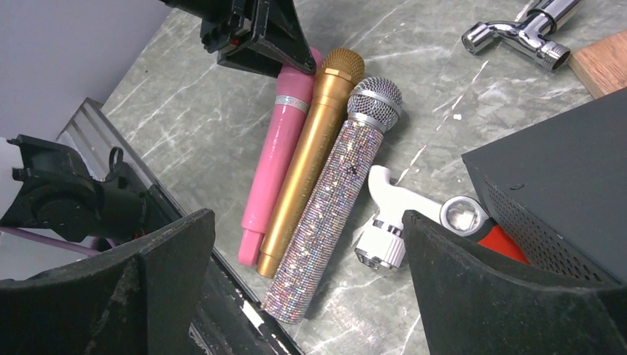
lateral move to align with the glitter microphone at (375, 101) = right 5.4 cm
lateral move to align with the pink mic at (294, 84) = left 2.1 cm
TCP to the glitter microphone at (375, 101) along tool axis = 14.7 cm
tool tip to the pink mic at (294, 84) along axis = 20.3 cm
